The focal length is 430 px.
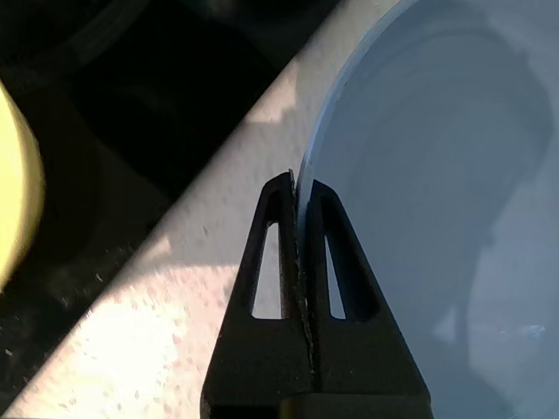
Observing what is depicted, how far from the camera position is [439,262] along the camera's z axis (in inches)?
6.95

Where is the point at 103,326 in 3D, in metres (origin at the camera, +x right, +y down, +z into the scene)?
(-0.064, 0.043, 0.153)

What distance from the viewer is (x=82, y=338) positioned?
0.498 ft

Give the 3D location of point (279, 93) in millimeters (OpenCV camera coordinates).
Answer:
(0, -44, 164)

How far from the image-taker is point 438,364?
6.89 inches

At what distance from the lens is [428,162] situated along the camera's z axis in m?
0.172

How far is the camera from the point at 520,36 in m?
0.169

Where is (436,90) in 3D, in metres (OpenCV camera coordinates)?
(0.059, -0.045, 0.167)

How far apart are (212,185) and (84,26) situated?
7.1 centimetres

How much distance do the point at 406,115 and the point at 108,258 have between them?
0.122 metres

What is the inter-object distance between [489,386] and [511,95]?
11.7cm

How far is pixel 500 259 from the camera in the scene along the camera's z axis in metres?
0.186

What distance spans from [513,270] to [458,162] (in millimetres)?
53

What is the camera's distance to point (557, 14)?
0.166 m

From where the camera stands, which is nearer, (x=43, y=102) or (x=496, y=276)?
(x=43, y=102)

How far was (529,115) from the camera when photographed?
18.2 centimetres

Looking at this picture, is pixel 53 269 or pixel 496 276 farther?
pixel 496 276

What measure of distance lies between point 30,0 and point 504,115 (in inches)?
7.15

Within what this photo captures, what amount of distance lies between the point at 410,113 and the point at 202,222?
0.286ft

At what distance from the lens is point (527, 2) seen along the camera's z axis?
0.162 meters
